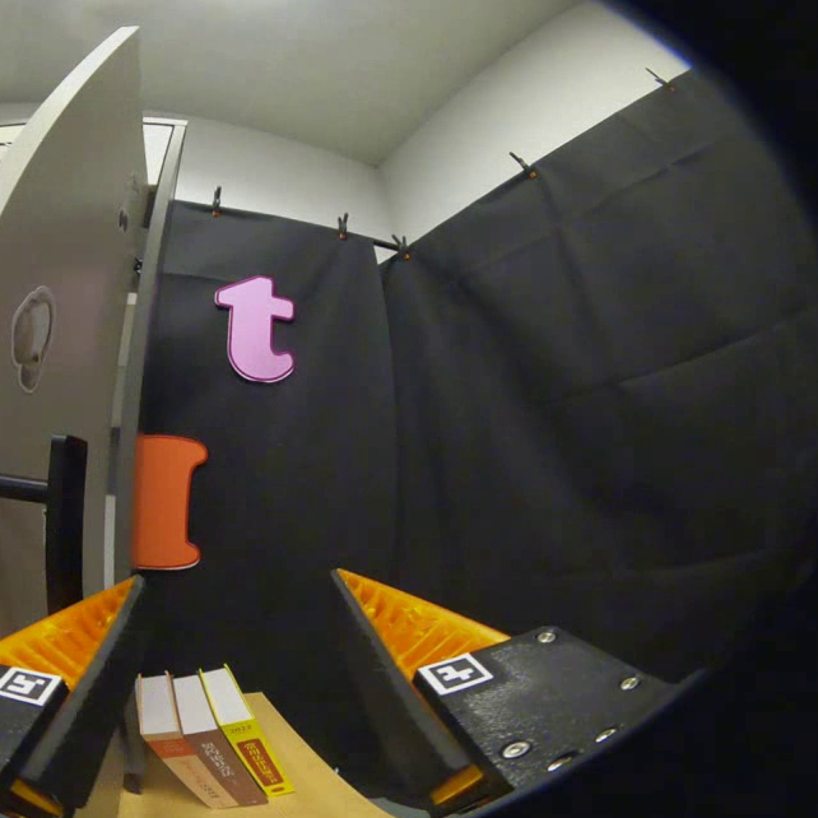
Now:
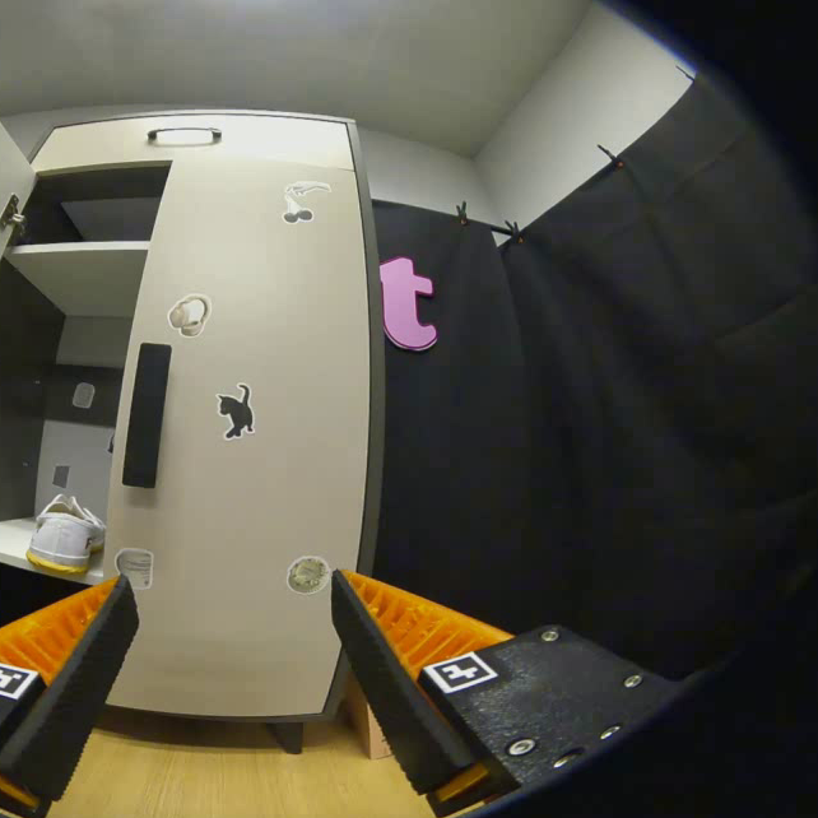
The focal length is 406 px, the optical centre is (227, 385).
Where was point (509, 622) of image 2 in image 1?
hidden
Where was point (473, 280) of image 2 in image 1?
[343, 303]
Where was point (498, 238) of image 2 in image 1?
[381, 255]
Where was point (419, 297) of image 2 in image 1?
[276, 322]
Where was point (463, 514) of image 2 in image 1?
[313, 562]
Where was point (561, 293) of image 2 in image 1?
[445, 319]
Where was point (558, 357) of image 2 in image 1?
[435, 391]
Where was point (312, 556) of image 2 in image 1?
hidden
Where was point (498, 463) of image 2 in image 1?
[357, 507]
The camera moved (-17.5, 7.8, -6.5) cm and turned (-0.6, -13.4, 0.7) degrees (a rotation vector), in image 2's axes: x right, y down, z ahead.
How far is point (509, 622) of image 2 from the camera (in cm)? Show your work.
In image 1: hidden, so can't triangulate
Estimated depth ≈ 64.1 cm
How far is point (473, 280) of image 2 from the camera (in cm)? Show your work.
In image 1: (343, 303)
Lens distortion: too large to triangulate
Estimated depth ≈ 93.5 cm
